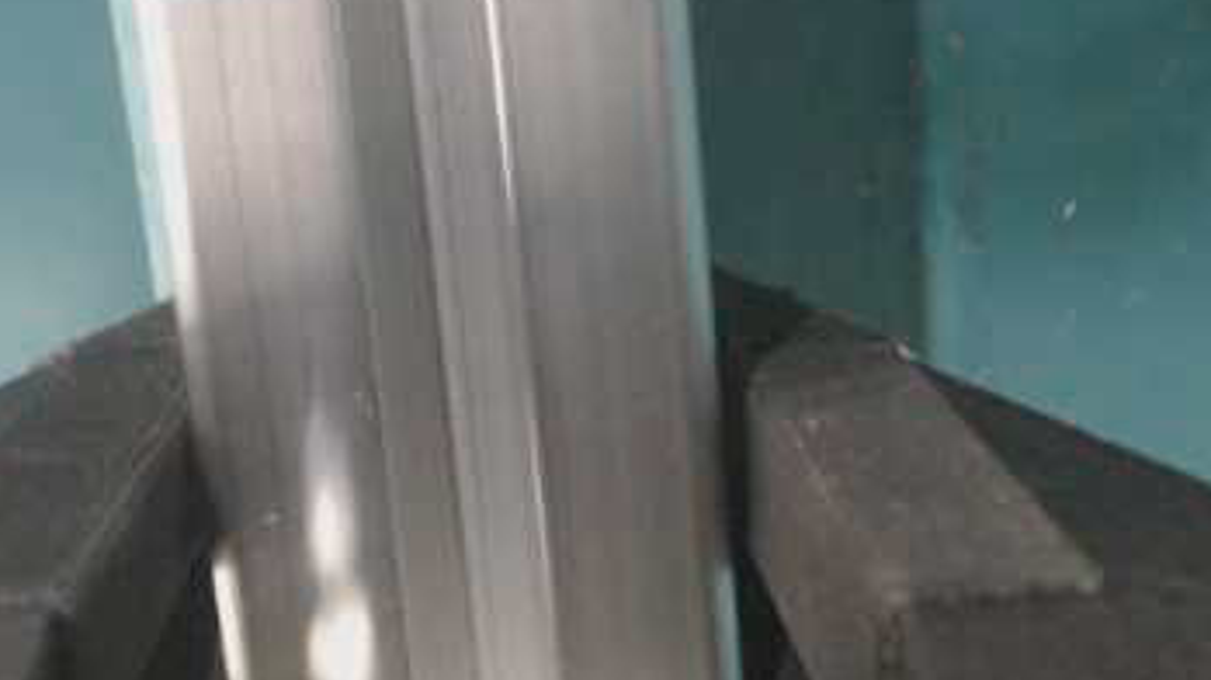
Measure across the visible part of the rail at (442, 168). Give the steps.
Actual span ≈ 2.8 cm
Endpoints: (161, 191), (690, 148)
Span in the image = √((690 - 161)² + (191 - 148)²) = 531 px
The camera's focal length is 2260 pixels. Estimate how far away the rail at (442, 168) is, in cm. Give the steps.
Distance from the camera = focal length · actual span / span in the image = 2260 · 2.8 / 531 = 11.9 cm
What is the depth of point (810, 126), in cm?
17.0
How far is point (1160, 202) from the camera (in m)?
0.17
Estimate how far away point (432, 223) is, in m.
0.12
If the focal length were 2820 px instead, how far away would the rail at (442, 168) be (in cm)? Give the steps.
Distance from the camera = focal length · actual span / span in the image = 2820 · 2.8 / 531 = 14.9 cm
